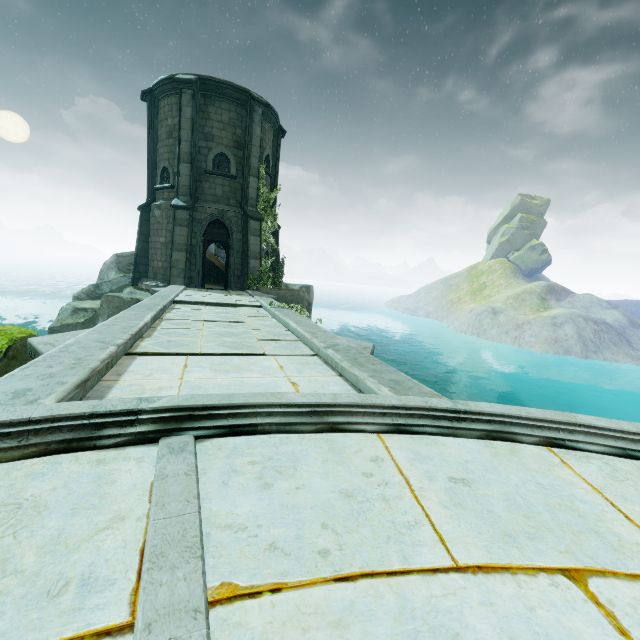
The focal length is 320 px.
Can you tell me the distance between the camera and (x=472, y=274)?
209 ft

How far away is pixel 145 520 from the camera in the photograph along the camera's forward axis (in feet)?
5.32

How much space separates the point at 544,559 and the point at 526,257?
70.2 metres

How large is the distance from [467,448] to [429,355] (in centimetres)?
4454

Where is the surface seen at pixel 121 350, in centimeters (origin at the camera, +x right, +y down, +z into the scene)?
(-261, 40, 421)

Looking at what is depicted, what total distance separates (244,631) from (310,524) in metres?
0.57

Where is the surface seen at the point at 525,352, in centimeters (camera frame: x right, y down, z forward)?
(2312, 366, 3600)

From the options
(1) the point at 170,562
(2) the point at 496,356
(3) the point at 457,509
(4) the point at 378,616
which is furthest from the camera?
(2) the point at 496,356

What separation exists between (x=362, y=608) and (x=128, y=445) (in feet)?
5.89

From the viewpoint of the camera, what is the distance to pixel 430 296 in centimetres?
6669

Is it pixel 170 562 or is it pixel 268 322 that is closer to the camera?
pixel 170 562

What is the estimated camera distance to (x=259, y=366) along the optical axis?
4.62 metres

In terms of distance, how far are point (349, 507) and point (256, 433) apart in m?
0.98

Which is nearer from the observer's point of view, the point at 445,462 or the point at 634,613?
the point at 634,613

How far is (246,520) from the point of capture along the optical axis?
5.52ft

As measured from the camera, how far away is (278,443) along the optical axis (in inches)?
96.7

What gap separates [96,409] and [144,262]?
17313mm

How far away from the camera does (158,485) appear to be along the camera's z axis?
1.83 metres

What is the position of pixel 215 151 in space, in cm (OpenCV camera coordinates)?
(-512, -825, 1566)

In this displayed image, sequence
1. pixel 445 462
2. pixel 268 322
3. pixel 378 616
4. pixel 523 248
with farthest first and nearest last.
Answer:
pixel 523 248 → pixel 268 322 → pixel 445 462 → pixel 378 616

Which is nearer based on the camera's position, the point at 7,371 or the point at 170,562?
the point at 170,562

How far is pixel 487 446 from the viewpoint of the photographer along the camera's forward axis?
2713mm

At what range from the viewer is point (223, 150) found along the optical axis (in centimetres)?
1579
